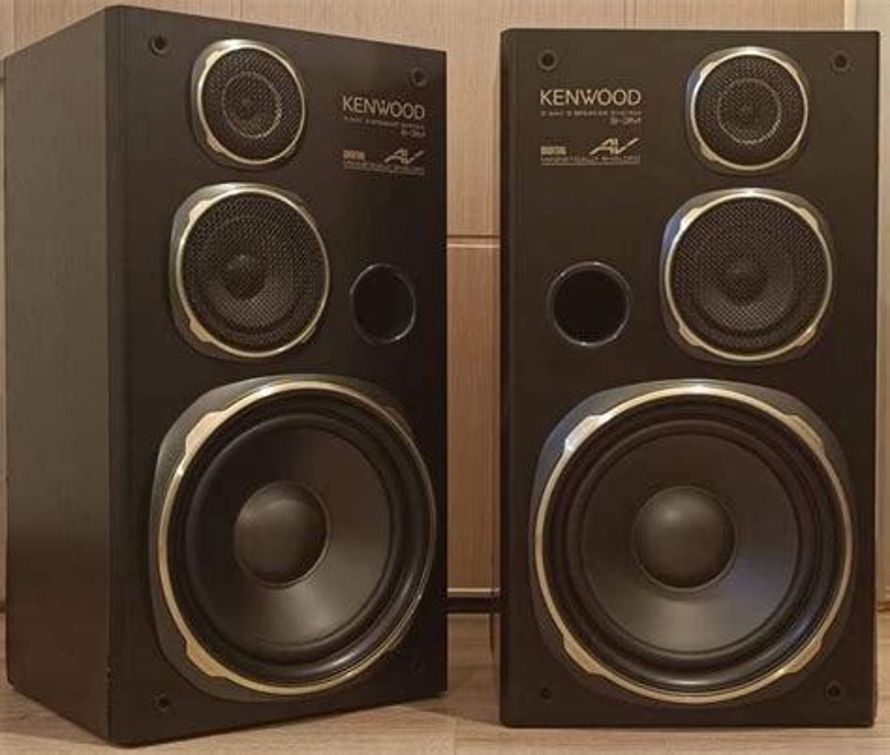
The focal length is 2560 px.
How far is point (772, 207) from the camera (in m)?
1.723
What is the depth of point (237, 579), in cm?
172.9
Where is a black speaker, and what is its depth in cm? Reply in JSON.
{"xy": [688, 380], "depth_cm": 172.7}
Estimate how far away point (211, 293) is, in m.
1.706
